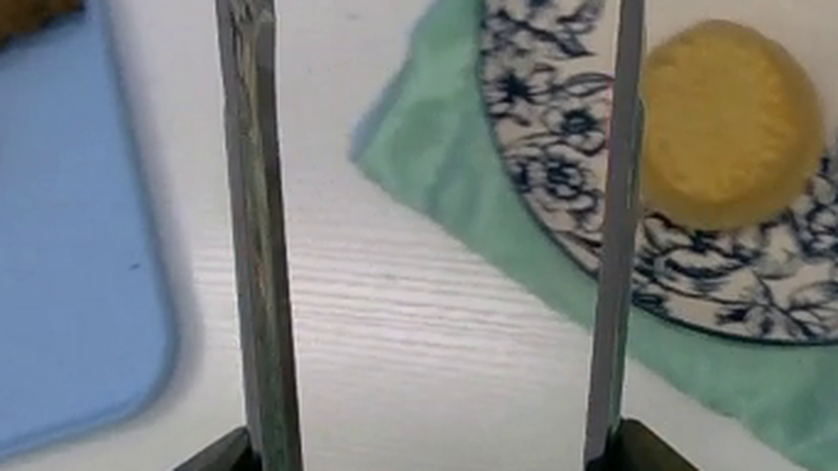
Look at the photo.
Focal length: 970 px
Considering the gripper fingers open to 7.2 cm, is the bread too wide to fit between them? Format: JSON -> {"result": false}
Should the bread be moved right or left so that it lands in the horizontal middle of the photo? Format: JSON -> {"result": "left"}
The bread doesn't move. Which direction in the frame, up or down, does the green cloth at (790, 418) have to travel to reach it? Format: JSON -> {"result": "up"}
Determine whether the green cloth at (790, 418) must move left or right to become horizontally centred in the image. Format: JSON -> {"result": "left"}
